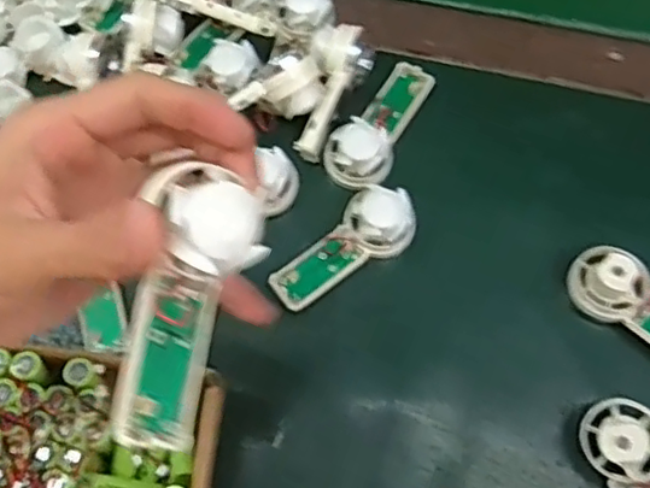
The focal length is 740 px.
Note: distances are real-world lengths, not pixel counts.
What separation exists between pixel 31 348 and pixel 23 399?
25 mm

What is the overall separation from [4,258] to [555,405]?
318 mm

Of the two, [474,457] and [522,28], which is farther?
[522,28]

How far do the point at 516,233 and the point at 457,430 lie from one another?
12.4 centimetres

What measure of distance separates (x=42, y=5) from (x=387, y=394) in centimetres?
34.2

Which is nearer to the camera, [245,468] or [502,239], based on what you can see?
[245,468]

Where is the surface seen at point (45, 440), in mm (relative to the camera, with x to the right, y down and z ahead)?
(-134, 94, 354)

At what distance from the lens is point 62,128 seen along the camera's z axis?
0.246m

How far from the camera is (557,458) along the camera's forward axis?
0.417 meters

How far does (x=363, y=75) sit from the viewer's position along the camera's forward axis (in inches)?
18.78

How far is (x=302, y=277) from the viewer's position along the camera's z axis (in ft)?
1.412

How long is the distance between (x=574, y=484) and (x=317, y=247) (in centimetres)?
18.4

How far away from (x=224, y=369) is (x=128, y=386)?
19.7 centimetres

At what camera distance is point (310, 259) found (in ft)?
1.425

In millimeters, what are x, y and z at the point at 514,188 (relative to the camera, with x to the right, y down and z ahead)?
(118, -35, 469)

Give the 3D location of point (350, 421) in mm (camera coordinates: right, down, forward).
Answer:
(14, 101, 438)

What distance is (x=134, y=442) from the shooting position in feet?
0.770

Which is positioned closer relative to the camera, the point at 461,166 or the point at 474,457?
the point at 474,457

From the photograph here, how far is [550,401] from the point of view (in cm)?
43.2

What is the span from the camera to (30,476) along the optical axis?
13.62 inches

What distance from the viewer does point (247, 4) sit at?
47.1cm
